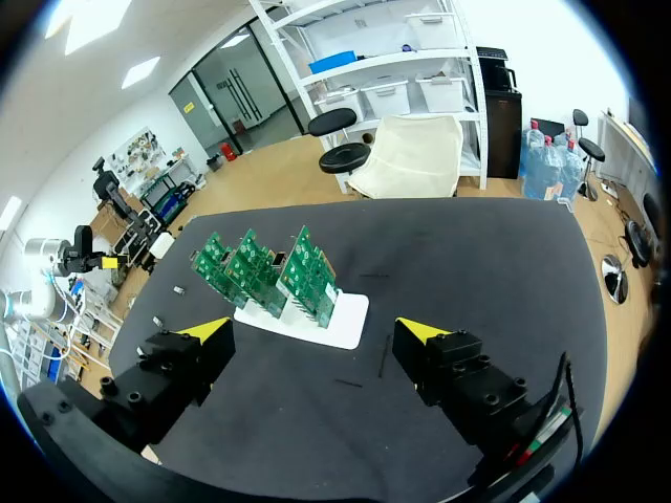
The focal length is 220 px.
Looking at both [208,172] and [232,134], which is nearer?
[232,134]

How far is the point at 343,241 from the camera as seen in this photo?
15.43 inches

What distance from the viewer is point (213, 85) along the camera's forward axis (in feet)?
8.986

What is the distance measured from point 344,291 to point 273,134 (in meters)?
3.825

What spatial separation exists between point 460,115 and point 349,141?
0.782 meters

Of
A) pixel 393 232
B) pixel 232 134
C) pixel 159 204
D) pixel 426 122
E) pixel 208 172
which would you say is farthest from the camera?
pixel 208 172

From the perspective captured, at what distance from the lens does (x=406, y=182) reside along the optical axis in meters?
1.053

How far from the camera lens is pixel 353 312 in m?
0.284

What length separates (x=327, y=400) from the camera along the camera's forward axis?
21.9cm

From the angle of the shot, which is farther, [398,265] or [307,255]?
[398,265]

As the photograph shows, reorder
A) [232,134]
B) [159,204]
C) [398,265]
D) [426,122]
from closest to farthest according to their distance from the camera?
[398,265]
[426,122]
[159,204]
[232,134]

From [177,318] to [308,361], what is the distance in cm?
36.6

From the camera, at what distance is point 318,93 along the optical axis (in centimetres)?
133.9

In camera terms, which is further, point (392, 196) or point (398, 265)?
point (392, 196)

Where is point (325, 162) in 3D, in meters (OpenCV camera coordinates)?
(0.017, -0.464, 1.191)

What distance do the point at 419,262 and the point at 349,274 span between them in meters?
0.109

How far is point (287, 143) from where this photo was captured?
136.04 inches

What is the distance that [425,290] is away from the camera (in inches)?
10.61

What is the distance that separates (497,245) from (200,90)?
4.554 m

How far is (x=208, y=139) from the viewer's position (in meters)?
3.745

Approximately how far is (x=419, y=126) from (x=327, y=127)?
1.797 feet

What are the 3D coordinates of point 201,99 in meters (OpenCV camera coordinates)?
(-2.234, -2.714, 2.986)

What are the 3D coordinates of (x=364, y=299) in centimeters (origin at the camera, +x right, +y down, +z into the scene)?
(5.7, 7.3, 29.1)
